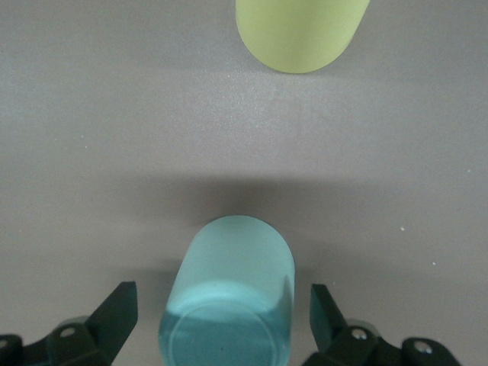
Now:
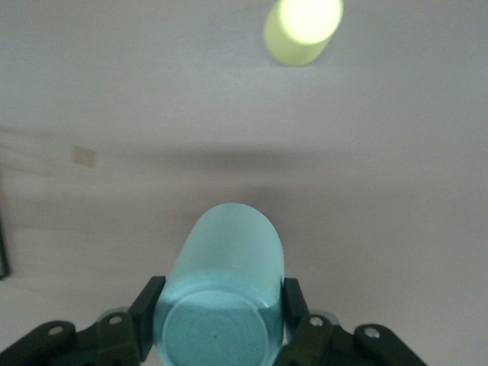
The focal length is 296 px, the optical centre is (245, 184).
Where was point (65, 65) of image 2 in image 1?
out of view
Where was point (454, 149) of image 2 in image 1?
out of view
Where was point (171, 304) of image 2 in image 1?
moved
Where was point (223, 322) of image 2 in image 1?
moved
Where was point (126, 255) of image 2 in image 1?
out of view
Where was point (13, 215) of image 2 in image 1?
out of view
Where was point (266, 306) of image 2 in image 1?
moved
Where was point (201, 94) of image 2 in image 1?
[115, 114]
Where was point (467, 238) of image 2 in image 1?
out of view
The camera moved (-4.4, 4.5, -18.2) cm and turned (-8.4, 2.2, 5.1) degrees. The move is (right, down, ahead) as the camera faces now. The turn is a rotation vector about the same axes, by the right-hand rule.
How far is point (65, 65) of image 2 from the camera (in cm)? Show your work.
Same point in image 1: out of view, so can't triangulate
Depth by eye ≈ 35.5 cm
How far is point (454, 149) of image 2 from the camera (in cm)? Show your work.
Same point in image 1: out of view, so can't triangulate
Depth by eye ≈ 38.1 cm
